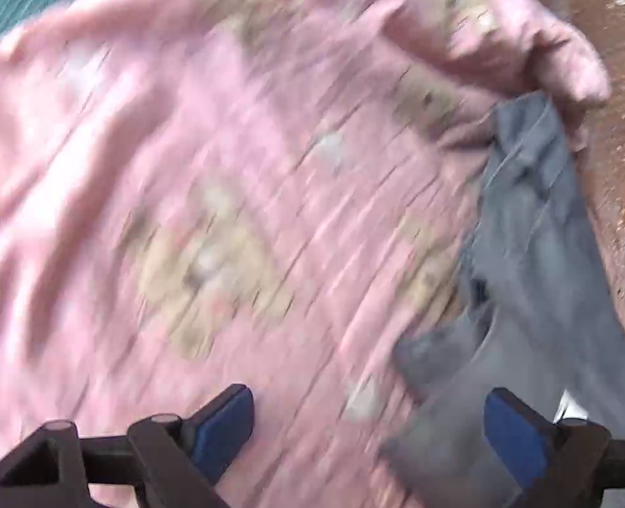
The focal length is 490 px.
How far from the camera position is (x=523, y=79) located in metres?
0.34

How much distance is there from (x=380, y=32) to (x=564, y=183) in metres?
0.17

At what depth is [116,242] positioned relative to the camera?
0.14 m

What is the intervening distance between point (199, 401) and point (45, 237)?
0.227 ft

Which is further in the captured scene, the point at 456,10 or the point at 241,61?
the point at 456,10

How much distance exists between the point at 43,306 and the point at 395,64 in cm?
20.8

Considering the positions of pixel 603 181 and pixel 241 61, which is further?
pixel 603 181

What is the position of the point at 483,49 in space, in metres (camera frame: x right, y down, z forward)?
(0.112, -0.142, 0.297)

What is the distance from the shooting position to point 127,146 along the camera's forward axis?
0.15m

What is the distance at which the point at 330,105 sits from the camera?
0.752 ft

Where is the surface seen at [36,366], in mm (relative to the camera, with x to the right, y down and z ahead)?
(-76, 29, 114)

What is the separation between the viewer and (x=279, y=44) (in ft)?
0.67

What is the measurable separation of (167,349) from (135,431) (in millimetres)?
54

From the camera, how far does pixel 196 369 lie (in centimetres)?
14.9

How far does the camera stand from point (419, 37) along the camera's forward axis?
0.904ft

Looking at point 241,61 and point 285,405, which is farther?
point 241,61

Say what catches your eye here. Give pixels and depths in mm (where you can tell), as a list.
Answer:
- grey garment [542,259]
- pink bear-print sheet [159,206]: 156 mm

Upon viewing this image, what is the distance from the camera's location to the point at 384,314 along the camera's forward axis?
21.5 centimetres
